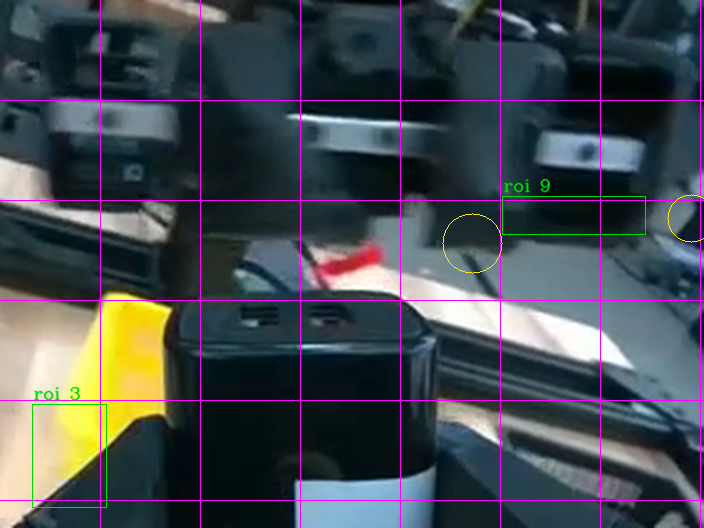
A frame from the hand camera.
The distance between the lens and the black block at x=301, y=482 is 9.1 centimeters.
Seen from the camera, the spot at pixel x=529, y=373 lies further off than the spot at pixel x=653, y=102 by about 36.2 centimeters.
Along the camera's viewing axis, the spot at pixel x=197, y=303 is 10.0 centimeters out.
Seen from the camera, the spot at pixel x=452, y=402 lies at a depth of 54.5 centimeters.
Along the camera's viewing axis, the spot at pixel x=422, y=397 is 9.3 centimeters out.
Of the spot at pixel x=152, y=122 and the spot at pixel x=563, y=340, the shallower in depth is the spot at pixel x=152, y=122.
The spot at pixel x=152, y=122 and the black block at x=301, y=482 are 14.0 centimeters apart.
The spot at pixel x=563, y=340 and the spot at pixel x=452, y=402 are 19.1 centimeters apart.
